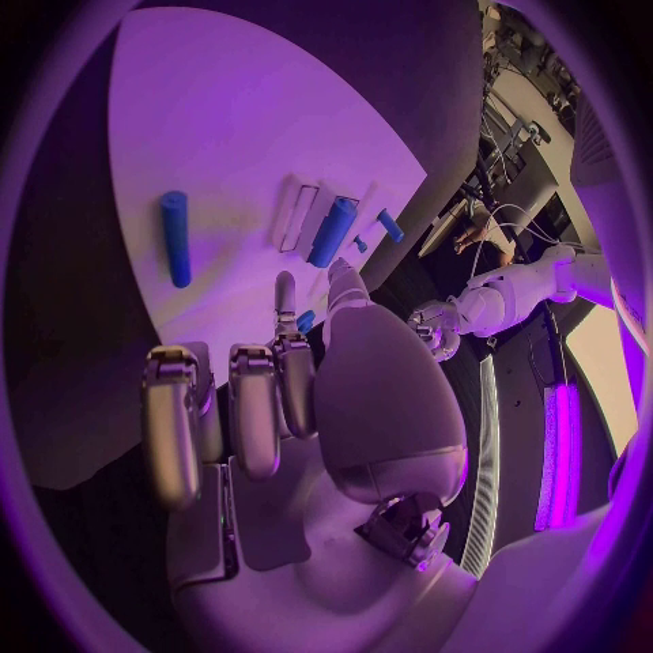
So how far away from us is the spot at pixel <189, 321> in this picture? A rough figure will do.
approximately 146 millimeters
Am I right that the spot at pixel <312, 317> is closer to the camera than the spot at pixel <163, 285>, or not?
no
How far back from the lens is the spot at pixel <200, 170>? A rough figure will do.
approximately 72 millimeters
